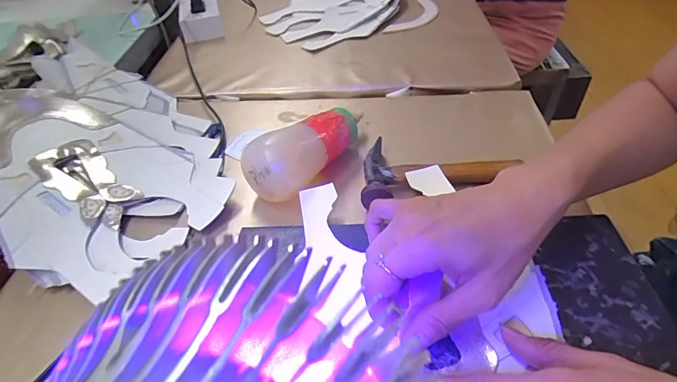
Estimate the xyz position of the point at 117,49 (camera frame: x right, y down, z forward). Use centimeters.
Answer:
(-36.3, -23.2, 63.0)

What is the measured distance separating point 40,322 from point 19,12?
79.1 centimetres

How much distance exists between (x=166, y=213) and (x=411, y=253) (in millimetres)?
270

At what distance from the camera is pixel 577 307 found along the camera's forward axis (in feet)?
0.912

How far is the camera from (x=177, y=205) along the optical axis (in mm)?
390

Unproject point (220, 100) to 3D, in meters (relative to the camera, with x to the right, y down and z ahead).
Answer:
(-0.163, -0.124, 0.533)

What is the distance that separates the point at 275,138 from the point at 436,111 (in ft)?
0.731

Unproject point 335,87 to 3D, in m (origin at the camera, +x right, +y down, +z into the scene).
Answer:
(-0.005, -0.142, 0.539)

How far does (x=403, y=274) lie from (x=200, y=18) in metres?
0.600

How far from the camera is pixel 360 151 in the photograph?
0.453 m

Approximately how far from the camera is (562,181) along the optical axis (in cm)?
25.4

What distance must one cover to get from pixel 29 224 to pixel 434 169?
0.375m

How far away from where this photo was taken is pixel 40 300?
0.321m

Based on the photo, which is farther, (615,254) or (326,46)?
(326,46)

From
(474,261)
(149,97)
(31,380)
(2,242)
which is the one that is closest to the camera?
(474,261)

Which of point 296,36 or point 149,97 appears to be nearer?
point 149,97

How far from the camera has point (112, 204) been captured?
381mm

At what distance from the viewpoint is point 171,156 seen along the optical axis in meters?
0.434

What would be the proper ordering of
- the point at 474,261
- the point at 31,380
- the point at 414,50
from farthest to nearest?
the point at 414,50 → the point at 31,380 → the point at 474,261

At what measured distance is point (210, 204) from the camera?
1.256ft

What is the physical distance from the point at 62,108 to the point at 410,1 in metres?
0.575

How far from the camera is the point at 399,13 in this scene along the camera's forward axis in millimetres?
674

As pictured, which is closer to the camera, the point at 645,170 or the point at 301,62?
the point at 645,170
